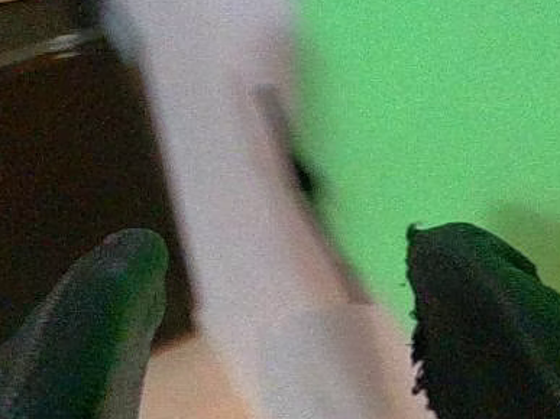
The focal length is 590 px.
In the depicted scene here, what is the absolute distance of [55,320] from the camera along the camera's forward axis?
6.9cm

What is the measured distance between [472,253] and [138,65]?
1.835ft

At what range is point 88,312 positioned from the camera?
0.071 m

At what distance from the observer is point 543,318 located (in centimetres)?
7.2

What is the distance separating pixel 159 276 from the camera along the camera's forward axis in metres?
0.096

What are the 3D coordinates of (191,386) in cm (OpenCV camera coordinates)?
(-12.9, 25.7, 85.3)

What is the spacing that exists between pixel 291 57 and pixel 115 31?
36.8 cm

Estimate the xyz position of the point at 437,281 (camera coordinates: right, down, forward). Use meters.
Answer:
(0.024, 0.011, 0.092)

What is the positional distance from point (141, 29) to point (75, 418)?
536 mm

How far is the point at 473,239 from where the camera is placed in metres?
0.092

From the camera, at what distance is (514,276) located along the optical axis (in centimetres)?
8.0

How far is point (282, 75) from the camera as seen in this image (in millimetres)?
277

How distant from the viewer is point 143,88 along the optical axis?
612 millimetres

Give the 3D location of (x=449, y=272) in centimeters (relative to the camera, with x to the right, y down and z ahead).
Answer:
(2.5, 0.9, 8.8)

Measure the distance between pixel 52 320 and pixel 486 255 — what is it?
0.060 meters

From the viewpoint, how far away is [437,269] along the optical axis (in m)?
0.092
